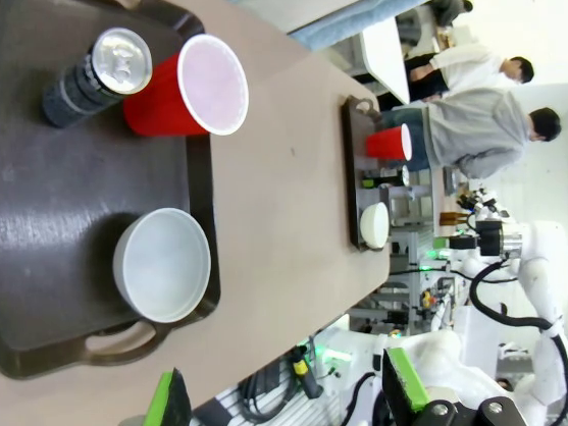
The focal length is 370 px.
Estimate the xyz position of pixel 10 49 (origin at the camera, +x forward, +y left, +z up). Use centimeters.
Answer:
(25.2, 25.0, 15.6)

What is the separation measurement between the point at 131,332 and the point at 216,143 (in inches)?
11.20

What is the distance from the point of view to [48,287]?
294 millimetres

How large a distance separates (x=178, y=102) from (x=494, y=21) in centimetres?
461.5

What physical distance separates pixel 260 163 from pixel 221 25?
0.237 meters

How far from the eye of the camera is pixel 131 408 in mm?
366

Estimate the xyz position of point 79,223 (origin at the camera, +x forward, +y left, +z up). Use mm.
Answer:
(326, 201, -9)

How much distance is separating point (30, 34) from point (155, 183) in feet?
0.737

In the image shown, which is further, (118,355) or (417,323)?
(417,323)

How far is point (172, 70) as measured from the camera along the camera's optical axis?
12.76 inches

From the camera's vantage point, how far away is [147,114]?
1.168 ft

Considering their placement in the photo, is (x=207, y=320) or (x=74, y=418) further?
(x=207, y=320)

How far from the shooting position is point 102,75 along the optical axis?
232mm

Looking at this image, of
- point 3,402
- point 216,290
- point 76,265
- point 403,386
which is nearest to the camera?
point 403,386

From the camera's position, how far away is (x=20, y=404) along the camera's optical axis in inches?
9.78

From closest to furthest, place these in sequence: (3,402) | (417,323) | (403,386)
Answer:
(403,386), (3,402), (417,323)

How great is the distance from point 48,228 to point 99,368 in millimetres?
163

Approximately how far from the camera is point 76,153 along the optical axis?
0.319 m

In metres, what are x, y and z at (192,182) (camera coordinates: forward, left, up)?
(0.463, 0.117, 0.039)

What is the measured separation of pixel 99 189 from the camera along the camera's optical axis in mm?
346

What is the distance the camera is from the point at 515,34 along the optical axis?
11.360ft

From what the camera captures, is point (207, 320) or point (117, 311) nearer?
point (117, 311)

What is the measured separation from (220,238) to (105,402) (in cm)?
27.3
